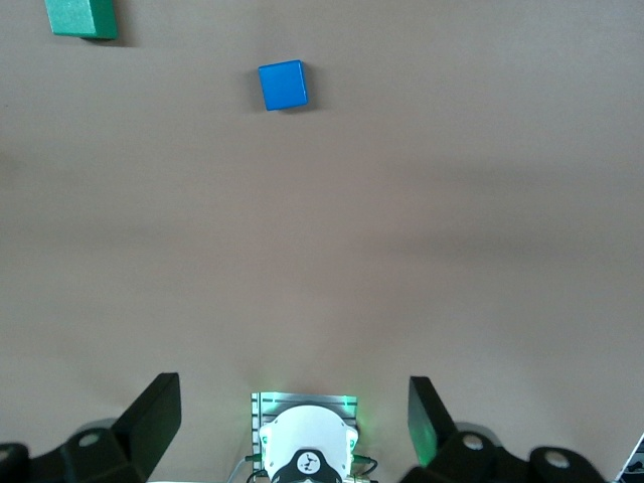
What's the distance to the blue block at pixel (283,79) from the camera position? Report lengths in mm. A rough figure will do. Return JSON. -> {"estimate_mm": 453}
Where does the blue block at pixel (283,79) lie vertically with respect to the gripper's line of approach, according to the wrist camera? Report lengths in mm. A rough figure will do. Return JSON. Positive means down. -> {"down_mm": -215}
